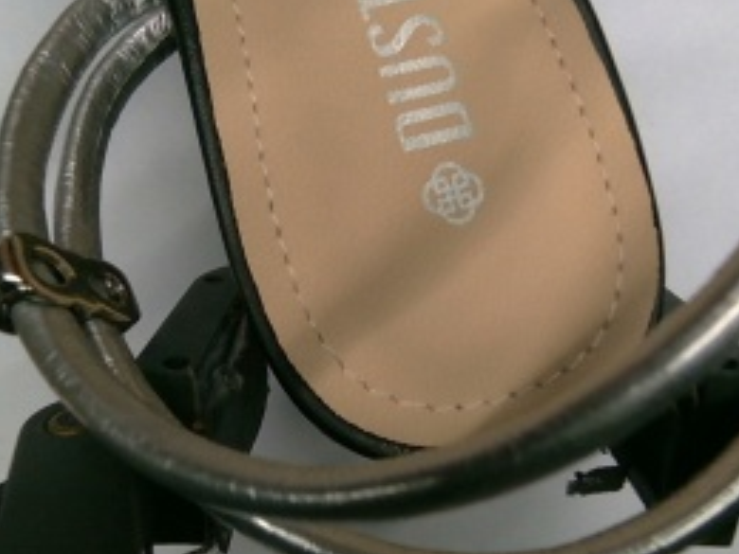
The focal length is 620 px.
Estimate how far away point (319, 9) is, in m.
0.076
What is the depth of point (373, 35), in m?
0.076
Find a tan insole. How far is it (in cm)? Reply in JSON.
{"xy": [441, 200], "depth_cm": 7.3}
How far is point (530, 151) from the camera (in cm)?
7.4
